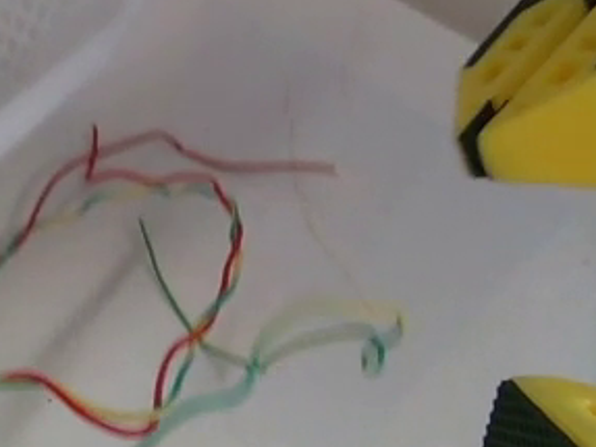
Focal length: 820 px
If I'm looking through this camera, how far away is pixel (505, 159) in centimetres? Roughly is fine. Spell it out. twenty-three centimetres
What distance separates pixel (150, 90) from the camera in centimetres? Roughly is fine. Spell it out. fifty-one centimetres
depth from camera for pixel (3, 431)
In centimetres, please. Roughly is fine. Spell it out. thirty-five centimetres
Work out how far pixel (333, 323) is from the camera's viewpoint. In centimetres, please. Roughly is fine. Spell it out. forty-five centimetres
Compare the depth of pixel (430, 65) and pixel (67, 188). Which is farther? pixel (430, 65)
